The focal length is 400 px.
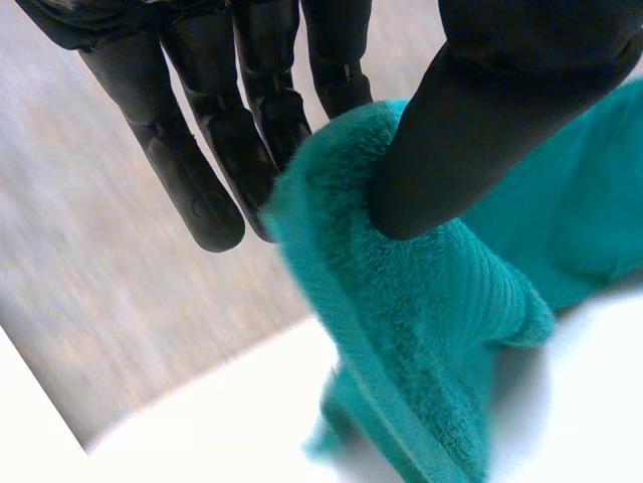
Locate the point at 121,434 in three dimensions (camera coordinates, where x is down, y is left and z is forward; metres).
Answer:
(0.269, 0.287, 0.557)

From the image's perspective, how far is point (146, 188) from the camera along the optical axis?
1.826 ft

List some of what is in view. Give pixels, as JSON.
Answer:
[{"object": "towel", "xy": [422, 333]}]

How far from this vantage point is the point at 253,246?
0.591m

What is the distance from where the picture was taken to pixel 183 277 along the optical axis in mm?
573

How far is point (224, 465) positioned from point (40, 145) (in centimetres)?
47.3

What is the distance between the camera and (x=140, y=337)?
0.565 m

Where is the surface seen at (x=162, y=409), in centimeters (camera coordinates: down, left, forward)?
(23.5, 23.0, 56.2)

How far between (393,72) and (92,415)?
679mm

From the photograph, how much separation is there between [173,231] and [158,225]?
0.022 meters

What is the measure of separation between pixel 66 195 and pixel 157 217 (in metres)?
0.121

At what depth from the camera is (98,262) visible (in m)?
0.549

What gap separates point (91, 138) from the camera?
53.9 centimetres

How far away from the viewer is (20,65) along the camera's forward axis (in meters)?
0.517

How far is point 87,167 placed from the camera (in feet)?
1.771
